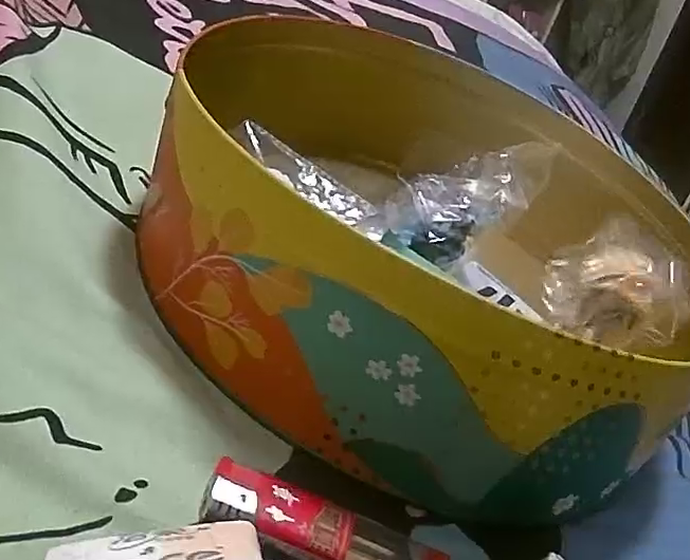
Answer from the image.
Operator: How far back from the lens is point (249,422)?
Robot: Approximately 26.7 cm.
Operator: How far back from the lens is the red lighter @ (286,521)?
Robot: Approximately 22.8 cm.
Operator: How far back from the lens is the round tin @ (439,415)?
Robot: Approximately 24.9 cm.
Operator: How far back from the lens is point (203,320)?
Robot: Approximately 27.6 cm.
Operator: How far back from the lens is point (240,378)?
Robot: Approximately 27.2 cm.
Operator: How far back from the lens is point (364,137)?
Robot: Approximately 45.4 cm.
